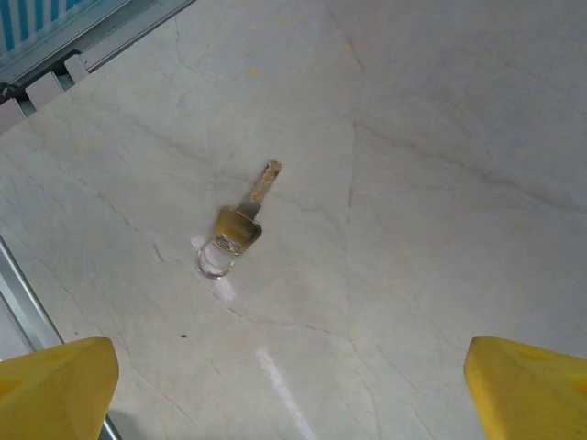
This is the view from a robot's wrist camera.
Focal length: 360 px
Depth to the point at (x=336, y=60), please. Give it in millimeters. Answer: 172 millimeters.
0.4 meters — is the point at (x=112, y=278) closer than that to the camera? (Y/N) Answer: Y.
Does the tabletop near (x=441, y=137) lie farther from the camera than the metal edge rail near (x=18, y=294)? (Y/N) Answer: N.
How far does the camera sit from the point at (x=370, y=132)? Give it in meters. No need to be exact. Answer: 0.17 meters.
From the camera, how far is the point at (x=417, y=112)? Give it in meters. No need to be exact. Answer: 0.17 meters.
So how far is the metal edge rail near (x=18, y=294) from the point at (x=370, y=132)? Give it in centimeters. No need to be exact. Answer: 22 centimeters.
